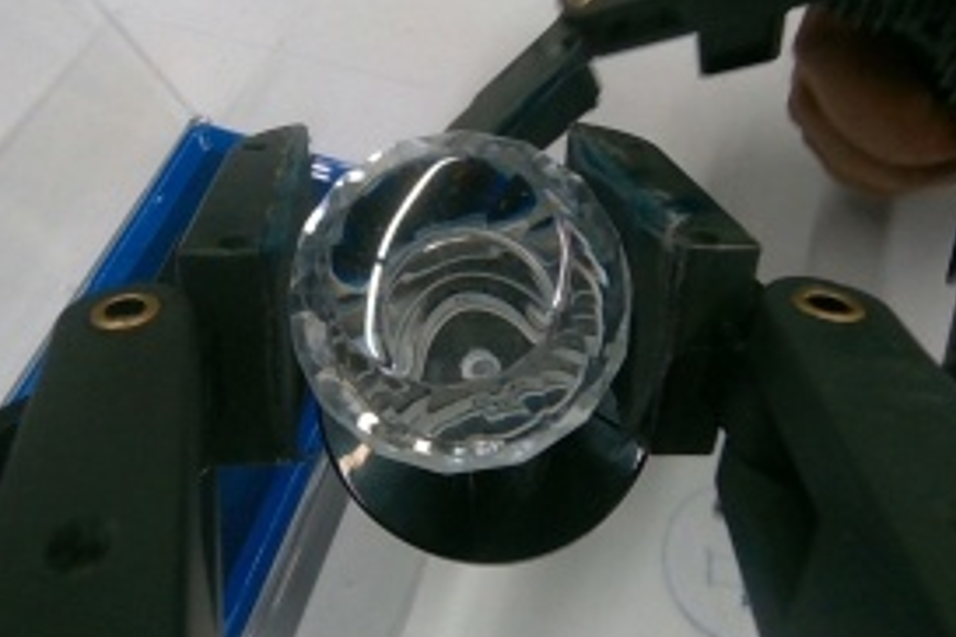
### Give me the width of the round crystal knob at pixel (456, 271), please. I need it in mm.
38 millimetres

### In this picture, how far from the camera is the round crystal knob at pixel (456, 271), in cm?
9.2 centimetres

